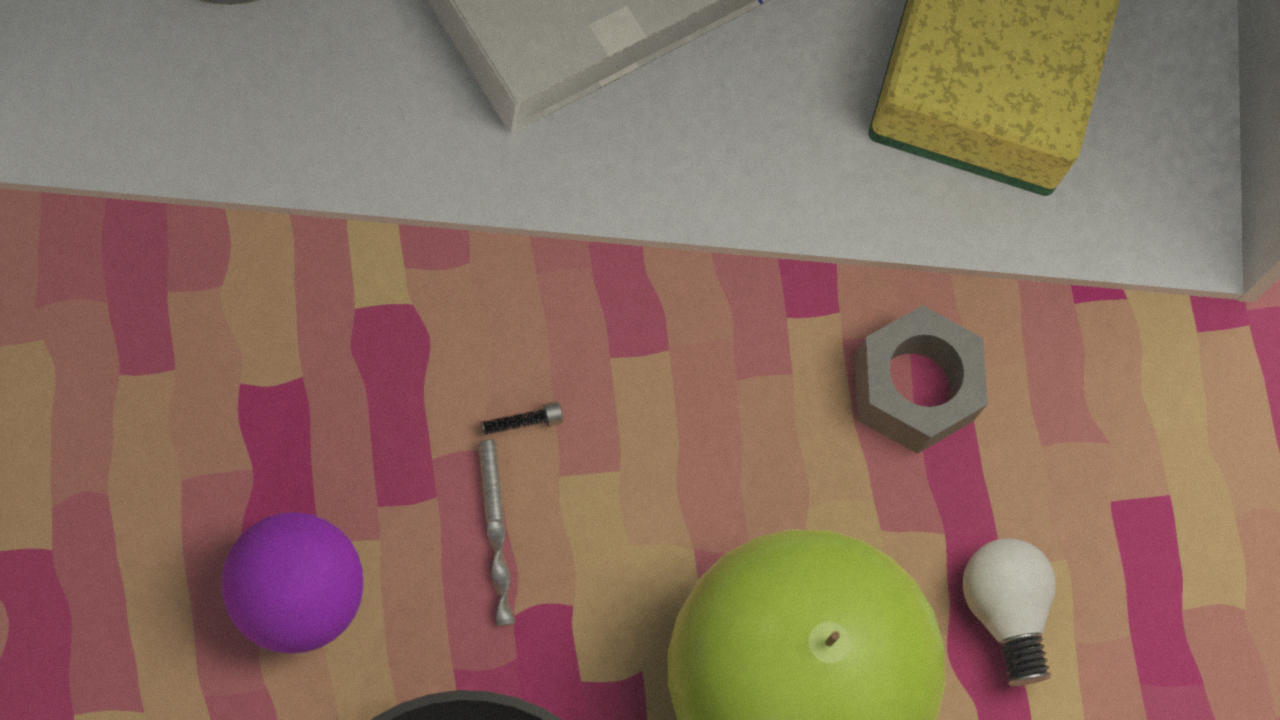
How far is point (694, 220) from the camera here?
2.759ft

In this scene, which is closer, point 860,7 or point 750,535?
point 750,535

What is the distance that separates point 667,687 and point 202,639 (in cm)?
14.5

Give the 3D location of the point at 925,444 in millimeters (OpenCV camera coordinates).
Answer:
(92, 27, 820)

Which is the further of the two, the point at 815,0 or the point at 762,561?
the point at 815,0

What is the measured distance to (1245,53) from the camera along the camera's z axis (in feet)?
2.869

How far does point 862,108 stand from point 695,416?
0.122m

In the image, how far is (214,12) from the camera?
84.5 centimetres

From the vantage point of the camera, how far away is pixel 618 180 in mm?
842

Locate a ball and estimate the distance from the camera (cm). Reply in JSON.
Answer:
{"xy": [292, 582], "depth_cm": 75.3}

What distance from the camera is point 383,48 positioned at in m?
0.847

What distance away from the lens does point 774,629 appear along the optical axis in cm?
73.1

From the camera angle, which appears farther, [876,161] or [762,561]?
[876,161]

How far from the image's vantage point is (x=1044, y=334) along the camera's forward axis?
849 mm

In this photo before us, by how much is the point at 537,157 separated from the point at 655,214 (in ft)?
0.142

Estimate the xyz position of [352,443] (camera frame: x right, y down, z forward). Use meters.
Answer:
(-0.091, 0.027, 0.811)

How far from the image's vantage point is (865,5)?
0.872 meters

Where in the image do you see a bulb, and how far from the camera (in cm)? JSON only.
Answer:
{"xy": [1013, 603], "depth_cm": 79.2}

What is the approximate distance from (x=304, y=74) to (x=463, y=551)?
16.8 centimetres
